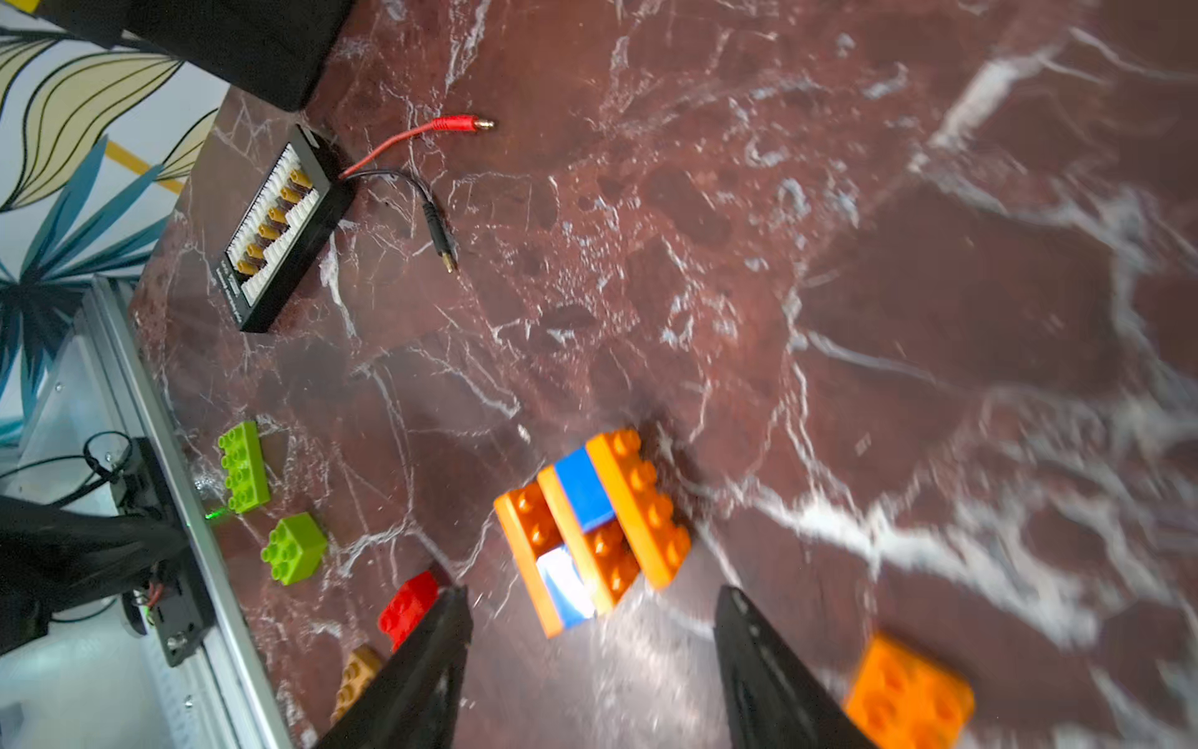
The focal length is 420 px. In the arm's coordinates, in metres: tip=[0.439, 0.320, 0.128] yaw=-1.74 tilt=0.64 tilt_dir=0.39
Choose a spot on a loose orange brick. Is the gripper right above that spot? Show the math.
Loose orange brick: pixel (907, 698)
Spot straight below the gripper: (678, 501)
Gap right in the image ≈ 0.084 m
Gap up in the image ≈ -0.059 m
Image right, in the arm's axes = (cos(yaw), sin(yaw)) = (cos(-1.74), sin(-1.74)) = (-0.168, -0.986)
Image up, in the arm's axes = (-sin(yaw), cos(yaw)) = (0.986, -0.168)
Move = gap right × image right + gap up × image up = 0.084 × (-0.168, -0.986) + (-0.059) × (0.986, -0.168) = (-0.072, -0.073) m
Goal = tip + move = (0.439, 0.320) + (-0.072, -0.073) = (0.367, 0.247) m
Distance to move = √((-0.072)² + (-0.073)²) = 0.103 m
Lined up (within 0.02 m)? 0.103 ≥ 0.02, so no
